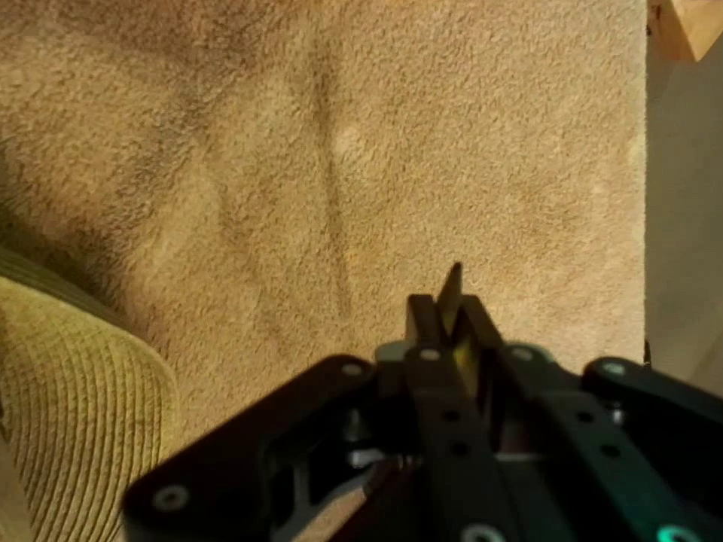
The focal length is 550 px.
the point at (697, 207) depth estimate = 176.8 centimeters
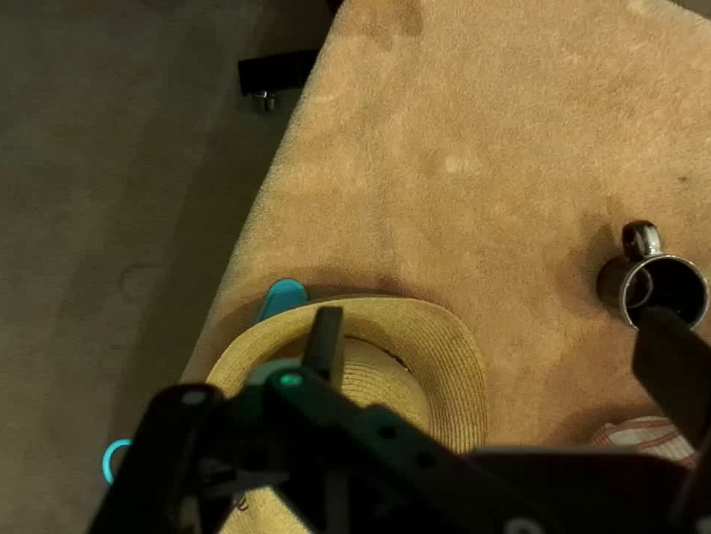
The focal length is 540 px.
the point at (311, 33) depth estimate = 132.0 centimeters
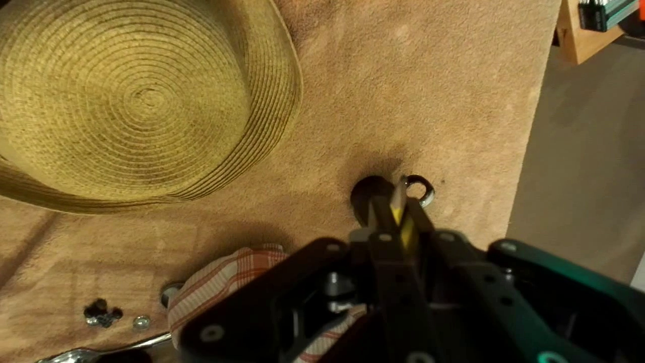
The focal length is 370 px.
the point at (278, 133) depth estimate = 40.3 centimeters
